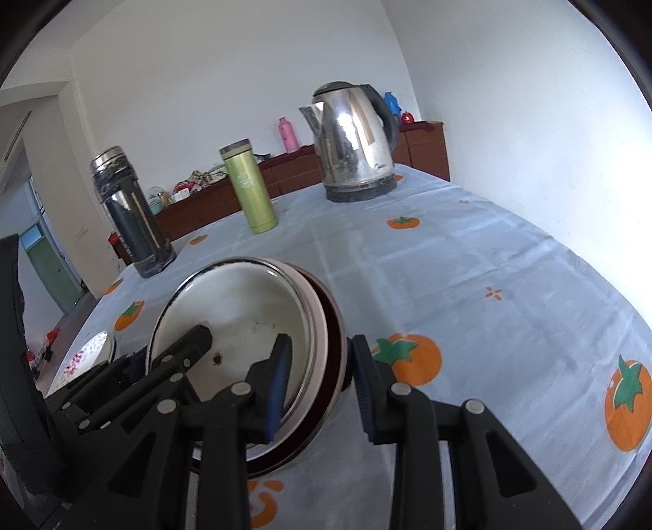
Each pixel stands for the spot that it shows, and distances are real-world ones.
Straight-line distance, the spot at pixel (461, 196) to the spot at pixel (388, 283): 10 inches.
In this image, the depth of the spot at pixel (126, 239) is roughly 18 inches.
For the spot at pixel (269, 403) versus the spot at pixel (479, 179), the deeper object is the spot at pixel (479, 179).
